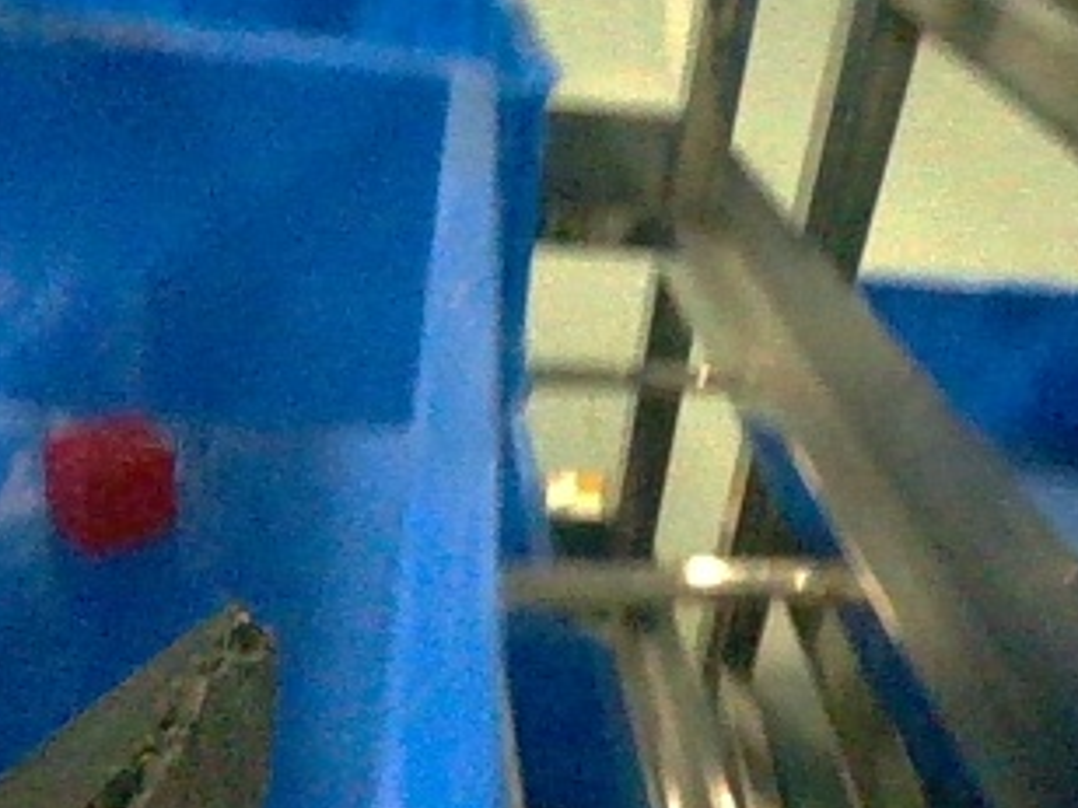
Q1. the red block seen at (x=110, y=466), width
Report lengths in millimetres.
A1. ~46 millimetres

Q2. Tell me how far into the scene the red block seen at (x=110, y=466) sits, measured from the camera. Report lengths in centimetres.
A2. ~51.9 centimetres

